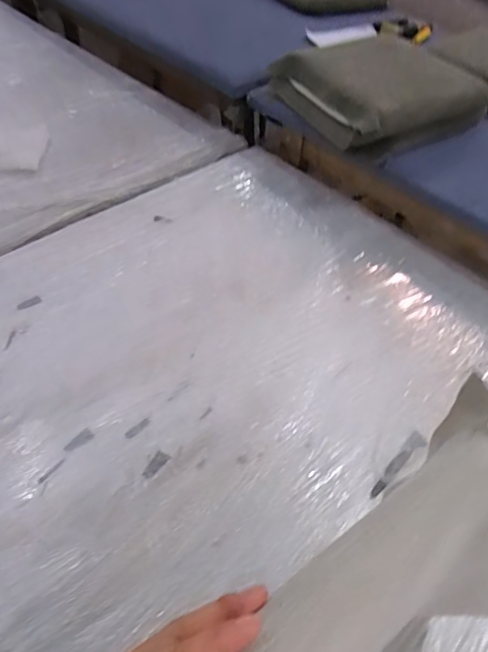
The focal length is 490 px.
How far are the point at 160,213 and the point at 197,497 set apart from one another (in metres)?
0.761

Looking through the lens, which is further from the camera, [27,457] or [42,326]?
[42,326]

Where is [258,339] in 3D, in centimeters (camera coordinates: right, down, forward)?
(3.1, 2.8, 99.3)

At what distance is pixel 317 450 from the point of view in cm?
84.0

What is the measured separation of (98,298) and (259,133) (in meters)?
1.985

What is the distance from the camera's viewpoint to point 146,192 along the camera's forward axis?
1.330m

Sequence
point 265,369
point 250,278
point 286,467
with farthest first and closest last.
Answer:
point 250,278, point 265,369, point 286,467

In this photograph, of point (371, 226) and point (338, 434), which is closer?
point (338, 434)

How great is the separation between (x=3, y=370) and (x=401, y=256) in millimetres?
918

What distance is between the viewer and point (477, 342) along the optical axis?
1.014 m

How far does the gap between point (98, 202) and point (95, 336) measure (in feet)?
1.515

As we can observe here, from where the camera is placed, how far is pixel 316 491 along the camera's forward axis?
2.594ft

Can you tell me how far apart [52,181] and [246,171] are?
0.531 meters

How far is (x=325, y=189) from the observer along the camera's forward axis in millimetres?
1364

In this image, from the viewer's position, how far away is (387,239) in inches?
48.72

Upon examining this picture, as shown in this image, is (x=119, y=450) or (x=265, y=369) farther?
(x=265, y=369)

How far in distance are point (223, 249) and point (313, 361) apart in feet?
1.292

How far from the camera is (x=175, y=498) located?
2.551 feet

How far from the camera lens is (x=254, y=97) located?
4.853 ft

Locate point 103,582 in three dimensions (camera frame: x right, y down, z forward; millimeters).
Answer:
(-204, 371, 695)

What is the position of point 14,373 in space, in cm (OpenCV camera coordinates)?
(-43.2, 9.0, 92.0)

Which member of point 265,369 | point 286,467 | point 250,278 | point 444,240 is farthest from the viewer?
point 444,240

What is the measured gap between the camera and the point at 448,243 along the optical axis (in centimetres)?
122.1
